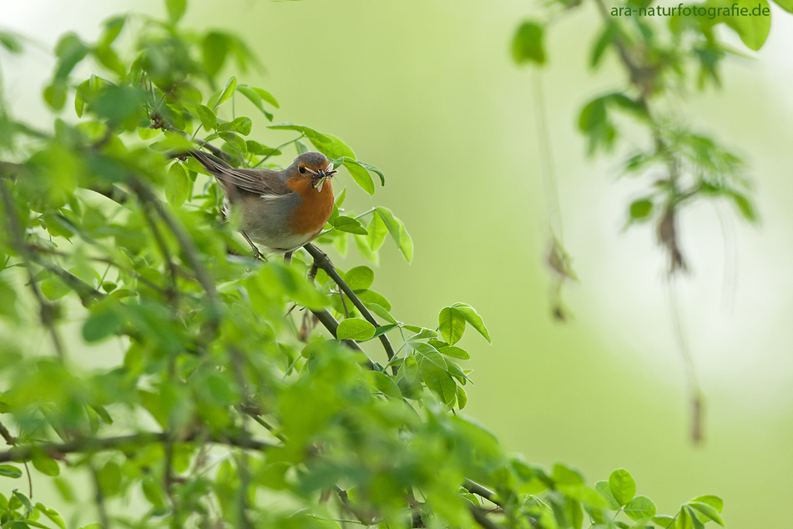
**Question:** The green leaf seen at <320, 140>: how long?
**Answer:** About 0.06 m.

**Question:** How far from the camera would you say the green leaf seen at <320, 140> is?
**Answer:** About 0.70 m.

